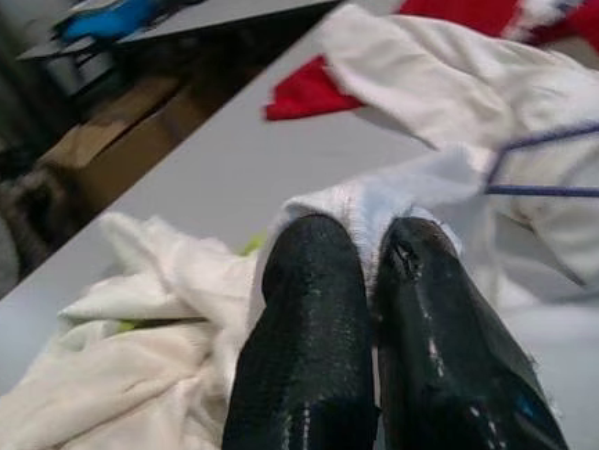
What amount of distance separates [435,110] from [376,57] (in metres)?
0.115

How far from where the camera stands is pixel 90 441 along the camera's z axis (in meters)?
0.282

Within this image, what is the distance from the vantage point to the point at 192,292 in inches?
15.08

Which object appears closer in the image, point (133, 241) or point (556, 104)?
point (556, 104)

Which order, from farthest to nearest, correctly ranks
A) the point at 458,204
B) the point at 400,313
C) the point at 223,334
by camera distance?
1. the point at 223,334
2. the point at 458,204
3. the point at 400,313

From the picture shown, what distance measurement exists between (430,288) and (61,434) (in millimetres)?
266

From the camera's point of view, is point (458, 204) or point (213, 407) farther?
point (213, 407)

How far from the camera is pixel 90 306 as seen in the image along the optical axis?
0.362m

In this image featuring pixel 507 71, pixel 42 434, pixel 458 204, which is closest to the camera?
pixel 458 204

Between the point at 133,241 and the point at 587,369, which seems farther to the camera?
the point at 133,241

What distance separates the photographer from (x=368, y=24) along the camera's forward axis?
2.087ft

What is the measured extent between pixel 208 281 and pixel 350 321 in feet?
1.087

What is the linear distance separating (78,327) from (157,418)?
9.7 cm

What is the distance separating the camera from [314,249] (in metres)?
0.078

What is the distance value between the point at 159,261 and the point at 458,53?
1.141ft

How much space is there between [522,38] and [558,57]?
2.56 inches

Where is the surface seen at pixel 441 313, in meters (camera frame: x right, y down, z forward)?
(0.017, 0.011, 0.068)

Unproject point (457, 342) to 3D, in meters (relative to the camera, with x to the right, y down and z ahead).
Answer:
(0.018, 0.013, 0.064)

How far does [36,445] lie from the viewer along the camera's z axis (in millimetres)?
276

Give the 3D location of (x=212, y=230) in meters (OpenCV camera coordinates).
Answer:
(-0.087, 0.005, 0.565)

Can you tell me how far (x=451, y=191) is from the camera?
139mm

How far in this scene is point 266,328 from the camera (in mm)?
70

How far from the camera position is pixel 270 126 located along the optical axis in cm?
69.2
